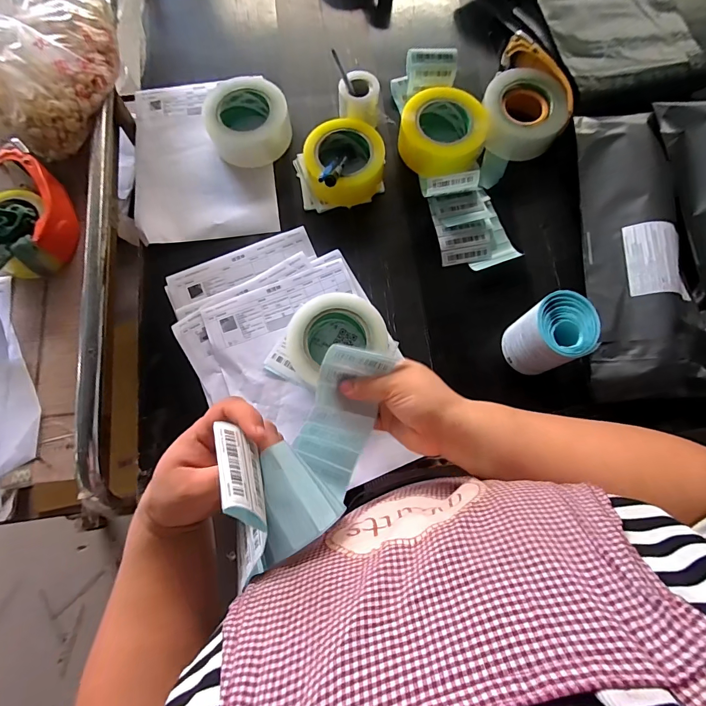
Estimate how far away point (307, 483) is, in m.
0.271
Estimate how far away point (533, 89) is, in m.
0.555
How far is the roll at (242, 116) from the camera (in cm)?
58.1
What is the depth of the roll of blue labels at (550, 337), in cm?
46.9
